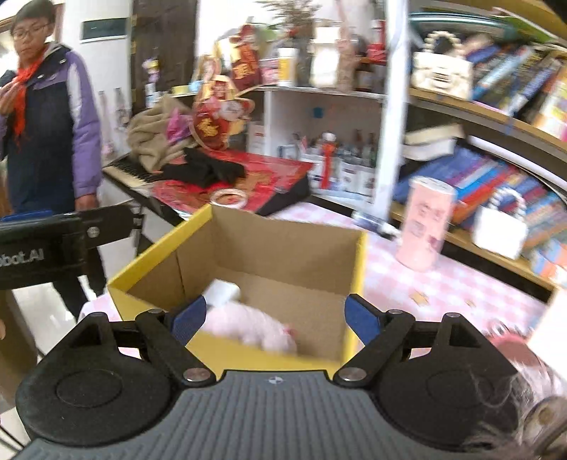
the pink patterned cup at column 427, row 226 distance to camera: 41 cm
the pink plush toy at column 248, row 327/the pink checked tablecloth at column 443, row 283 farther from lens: The pink checked tablecloth
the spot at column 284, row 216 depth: 63 cm
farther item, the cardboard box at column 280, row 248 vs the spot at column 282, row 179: The spot at column 282, row 179
